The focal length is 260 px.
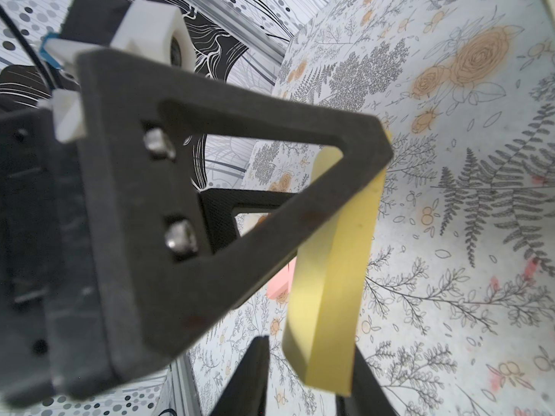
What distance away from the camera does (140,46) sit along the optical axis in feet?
0.370

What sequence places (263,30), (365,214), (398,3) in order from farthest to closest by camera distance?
(263,30) > (398,3) > (365,214)

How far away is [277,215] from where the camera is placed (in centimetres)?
6.2

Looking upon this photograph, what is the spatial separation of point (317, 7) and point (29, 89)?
21.72 inches

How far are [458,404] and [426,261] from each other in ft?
0.256

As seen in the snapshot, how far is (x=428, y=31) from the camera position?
23.4 cm

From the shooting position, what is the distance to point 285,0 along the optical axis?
517 mm

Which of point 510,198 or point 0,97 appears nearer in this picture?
point 510,198

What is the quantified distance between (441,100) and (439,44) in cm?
6.0

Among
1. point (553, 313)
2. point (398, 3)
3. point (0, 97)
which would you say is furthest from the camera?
point (0, 97)

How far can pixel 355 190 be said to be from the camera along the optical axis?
0.071 metres

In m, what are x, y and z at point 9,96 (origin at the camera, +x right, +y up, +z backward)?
(-0.464, 0.182, -0.491)

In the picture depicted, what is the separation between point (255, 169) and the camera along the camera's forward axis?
21.75 inches

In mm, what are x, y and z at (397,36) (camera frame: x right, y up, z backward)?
(135, 179, -272)

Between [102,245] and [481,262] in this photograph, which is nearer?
[102,245]

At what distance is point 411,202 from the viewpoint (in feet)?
0.651

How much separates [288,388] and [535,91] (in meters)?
0.308

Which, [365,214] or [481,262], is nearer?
[365,214]

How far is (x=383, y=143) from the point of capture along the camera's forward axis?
77 millimetres

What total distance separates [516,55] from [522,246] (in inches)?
4.89

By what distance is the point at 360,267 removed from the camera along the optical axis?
7.2 centimetres

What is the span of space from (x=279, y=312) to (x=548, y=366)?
0.813 ft

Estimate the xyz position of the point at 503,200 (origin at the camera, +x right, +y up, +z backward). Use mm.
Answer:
(138, 4, -143)
